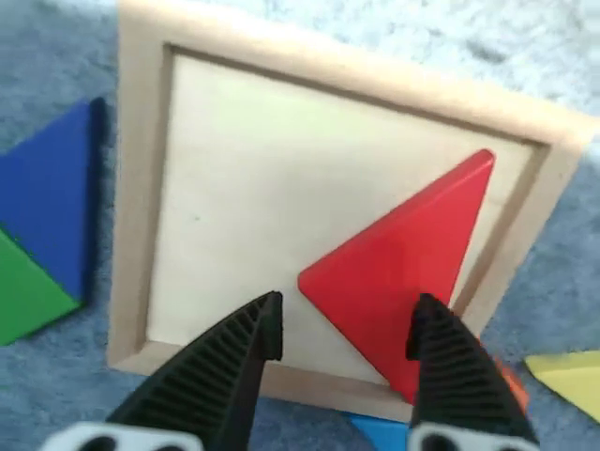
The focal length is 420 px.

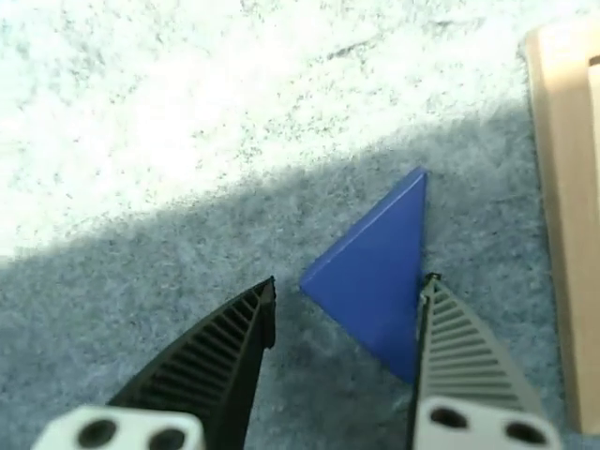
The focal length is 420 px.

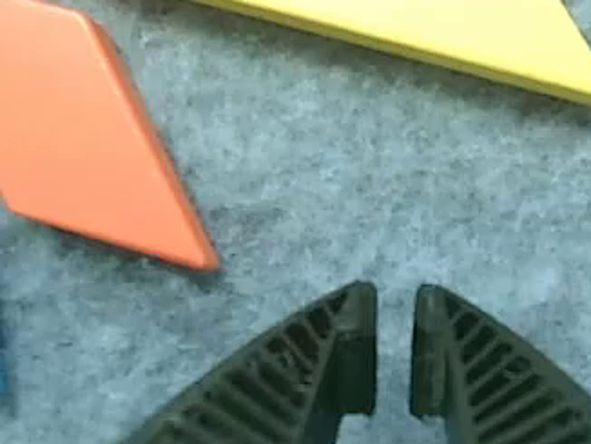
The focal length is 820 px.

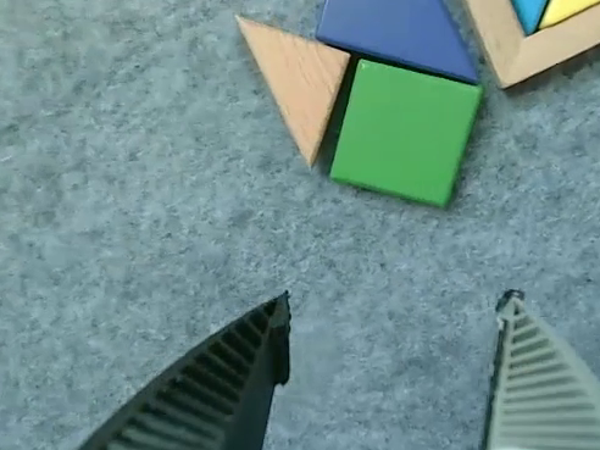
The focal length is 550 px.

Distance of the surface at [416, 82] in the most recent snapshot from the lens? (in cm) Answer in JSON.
{"estimate_cm": 15.1}
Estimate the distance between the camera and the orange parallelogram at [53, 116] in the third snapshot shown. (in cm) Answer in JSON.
{"estimate_cm": 14.1}
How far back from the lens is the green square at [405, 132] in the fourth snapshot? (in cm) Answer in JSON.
{"estimate_cm": 15.5}
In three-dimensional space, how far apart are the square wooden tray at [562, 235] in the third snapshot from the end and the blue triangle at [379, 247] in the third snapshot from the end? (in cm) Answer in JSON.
{"estimate_cm": 4.8}
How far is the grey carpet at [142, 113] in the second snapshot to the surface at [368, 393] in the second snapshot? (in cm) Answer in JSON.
{"estimate_cm": 11.2}
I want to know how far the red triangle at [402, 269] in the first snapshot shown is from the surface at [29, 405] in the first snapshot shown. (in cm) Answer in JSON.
{"estimate_cm": 16.1}
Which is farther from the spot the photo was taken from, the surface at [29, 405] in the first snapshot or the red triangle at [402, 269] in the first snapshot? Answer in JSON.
{"estimate": "surface at [29, 405] in the first snapshot"}
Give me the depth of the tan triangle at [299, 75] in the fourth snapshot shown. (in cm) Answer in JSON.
{"estimate_cm": 15.6}
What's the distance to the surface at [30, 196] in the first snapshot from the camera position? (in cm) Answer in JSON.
{"estimate_cm": 12.0}
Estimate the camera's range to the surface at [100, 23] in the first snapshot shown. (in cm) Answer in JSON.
{"estimate_cm": 10.8}
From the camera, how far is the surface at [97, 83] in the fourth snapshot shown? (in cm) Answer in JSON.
{"estimate_cm": 17.6}
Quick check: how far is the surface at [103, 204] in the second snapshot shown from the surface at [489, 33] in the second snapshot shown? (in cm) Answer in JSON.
{"estimate_cm": 11.6}
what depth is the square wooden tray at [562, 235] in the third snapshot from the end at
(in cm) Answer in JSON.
{"estimate_cm": 11.2}
